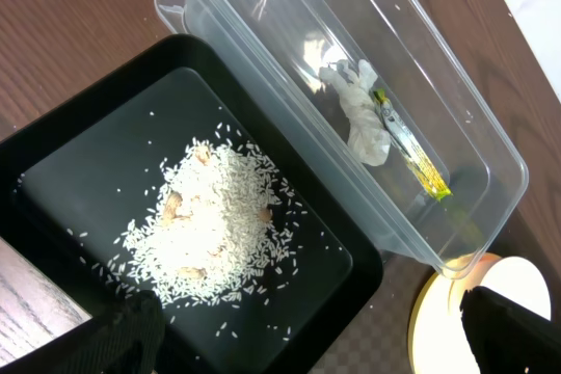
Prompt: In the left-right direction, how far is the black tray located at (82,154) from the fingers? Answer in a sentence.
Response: The horizontal offset in the image from the tool tip to the black tray located at (82,154) is 7 in to the left.

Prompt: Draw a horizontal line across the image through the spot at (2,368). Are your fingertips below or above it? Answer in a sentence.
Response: The fingertips appear above the spot at (2,368) in the image.

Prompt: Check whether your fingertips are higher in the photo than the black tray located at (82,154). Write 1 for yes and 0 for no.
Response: 0.

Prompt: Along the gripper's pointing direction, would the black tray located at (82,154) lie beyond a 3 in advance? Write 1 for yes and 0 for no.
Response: 1

